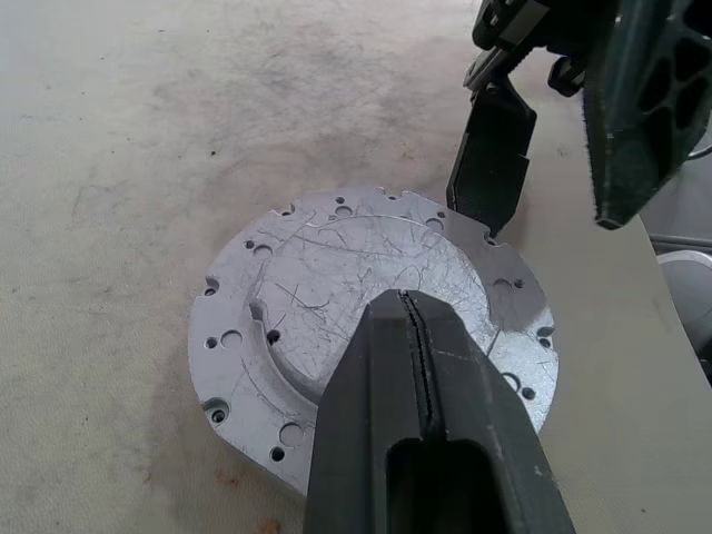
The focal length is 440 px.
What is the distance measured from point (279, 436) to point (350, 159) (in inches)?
4.72

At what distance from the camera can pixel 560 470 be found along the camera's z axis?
113 millimetres

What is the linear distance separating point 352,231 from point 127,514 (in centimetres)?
9.8

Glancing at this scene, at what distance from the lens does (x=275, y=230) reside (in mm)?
147

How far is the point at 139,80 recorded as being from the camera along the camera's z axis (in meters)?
0.217

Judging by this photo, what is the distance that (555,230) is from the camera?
0.163m

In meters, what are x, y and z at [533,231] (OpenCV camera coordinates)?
(0.065, -0.014, 0.160)

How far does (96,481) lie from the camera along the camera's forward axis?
11.3cm

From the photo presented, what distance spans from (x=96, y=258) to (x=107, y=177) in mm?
43

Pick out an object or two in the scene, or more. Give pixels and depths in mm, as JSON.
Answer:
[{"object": "lid", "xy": [367, 268], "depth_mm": 131}]

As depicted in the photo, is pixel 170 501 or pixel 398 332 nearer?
pixel 398 332

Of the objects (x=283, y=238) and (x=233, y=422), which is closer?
(x=233, y=422)

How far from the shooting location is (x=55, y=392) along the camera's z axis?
126 millimetres

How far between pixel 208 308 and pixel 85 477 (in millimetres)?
53

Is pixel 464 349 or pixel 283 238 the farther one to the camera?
pixel 283 238

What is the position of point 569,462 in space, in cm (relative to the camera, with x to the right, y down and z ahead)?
(5.6, 5.1, 11.5)

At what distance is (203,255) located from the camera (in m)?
0.149

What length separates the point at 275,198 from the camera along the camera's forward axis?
0.552 ft
